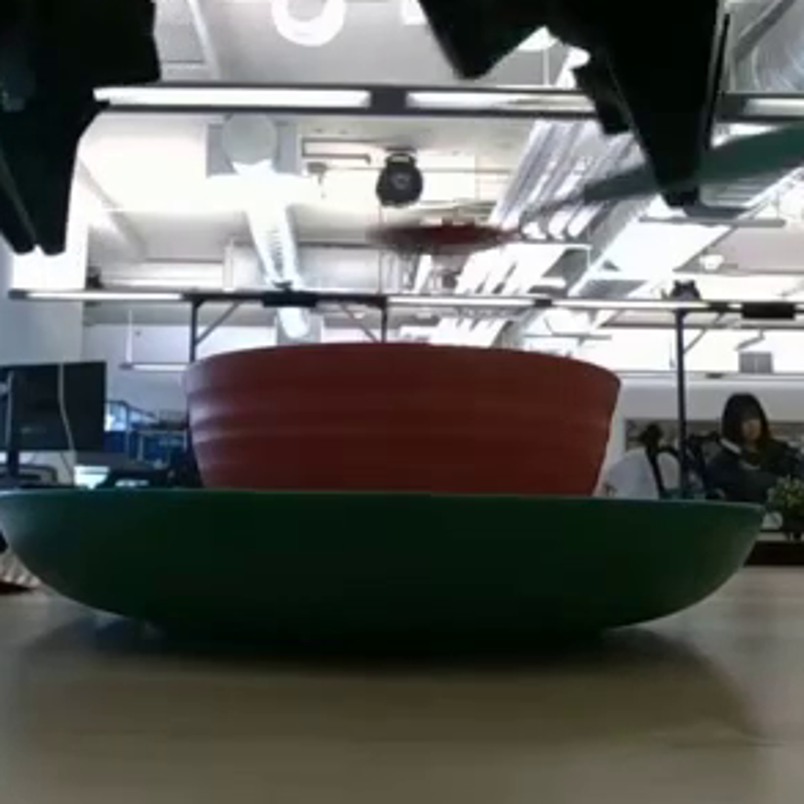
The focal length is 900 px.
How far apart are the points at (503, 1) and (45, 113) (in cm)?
20.3
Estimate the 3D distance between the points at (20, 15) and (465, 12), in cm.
20.0
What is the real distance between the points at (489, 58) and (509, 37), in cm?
1.2
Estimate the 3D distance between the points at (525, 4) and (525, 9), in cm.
0.3
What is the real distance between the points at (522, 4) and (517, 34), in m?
0.016
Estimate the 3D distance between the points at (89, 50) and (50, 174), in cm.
8.3
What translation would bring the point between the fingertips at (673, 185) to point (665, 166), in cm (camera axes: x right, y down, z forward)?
-0.4, -0.6, -0.4
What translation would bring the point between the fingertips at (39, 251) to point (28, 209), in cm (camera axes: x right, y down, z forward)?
0.6, -1.3, -3.3
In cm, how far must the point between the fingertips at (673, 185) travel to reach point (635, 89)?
3.7
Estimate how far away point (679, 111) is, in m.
0.315
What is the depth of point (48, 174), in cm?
42.8
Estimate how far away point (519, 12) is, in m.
0.368
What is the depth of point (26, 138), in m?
0.416
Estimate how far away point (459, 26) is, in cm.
36.1
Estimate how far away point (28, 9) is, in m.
0.405
